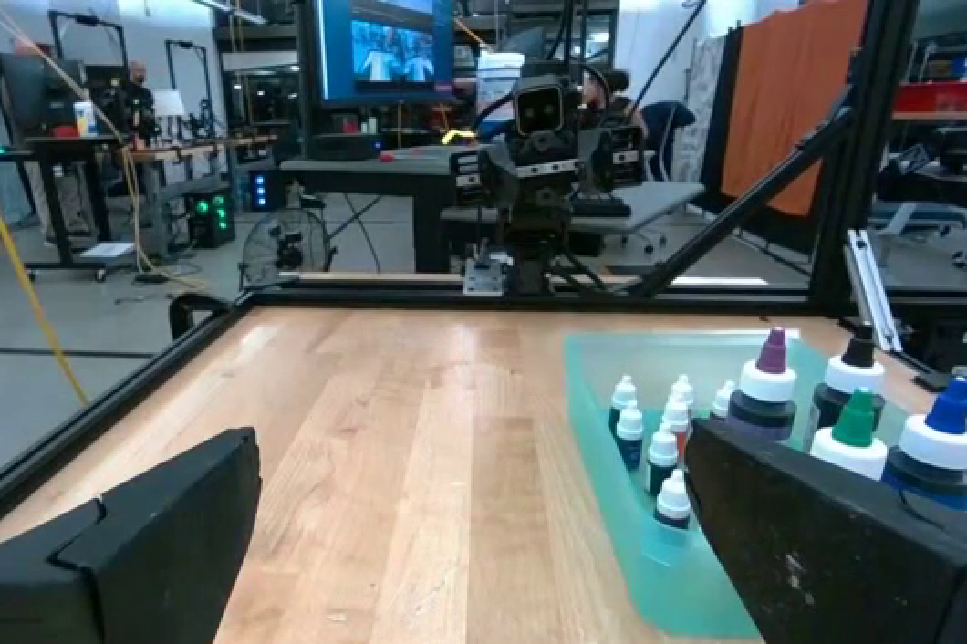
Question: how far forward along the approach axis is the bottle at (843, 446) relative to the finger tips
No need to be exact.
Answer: 13 cm

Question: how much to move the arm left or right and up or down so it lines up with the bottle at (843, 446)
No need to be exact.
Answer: Right 18 cm, down 8 cm

